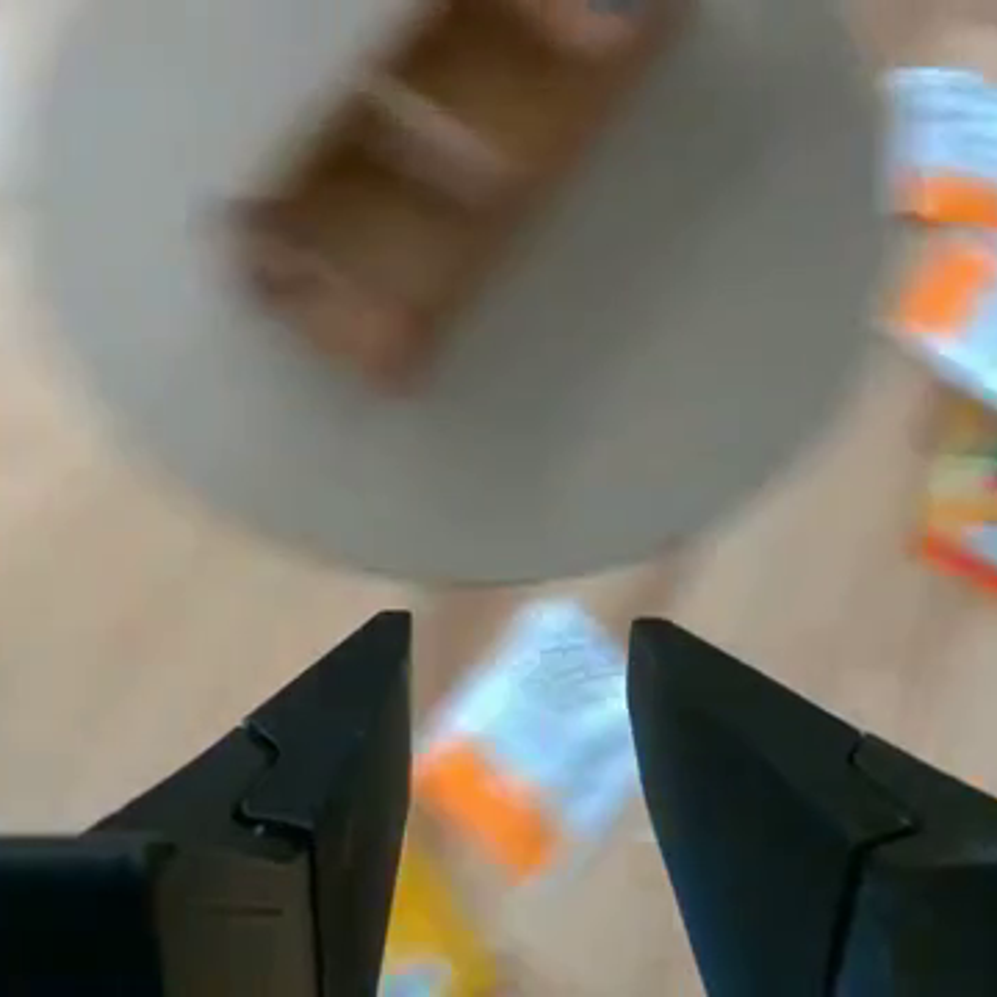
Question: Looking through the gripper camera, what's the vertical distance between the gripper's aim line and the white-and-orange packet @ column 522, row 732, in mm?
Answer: 127 mm down in the wrist view.

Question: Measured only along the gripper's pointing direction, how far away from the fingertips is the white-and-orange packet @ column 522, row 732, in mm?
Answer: 173 mm forward.

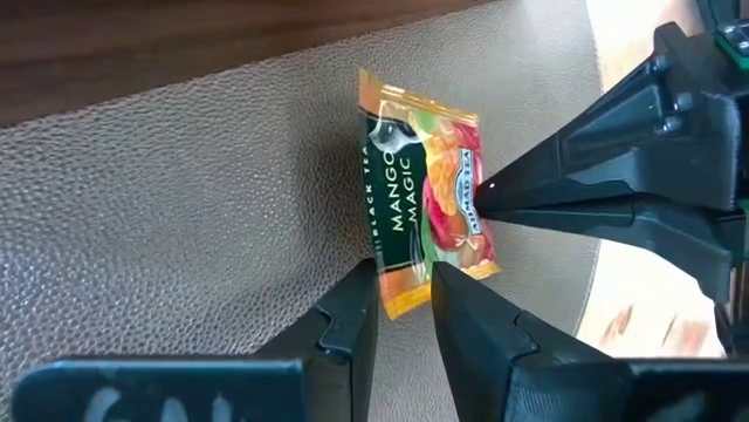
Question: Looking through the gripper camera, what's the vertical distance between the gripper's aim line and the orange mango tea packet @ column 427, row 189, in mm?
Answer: 21 mm up in the wrist view.

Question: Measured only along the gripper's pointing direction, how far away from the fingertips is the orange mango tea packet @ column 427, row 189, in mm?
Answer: 23 mm forward.

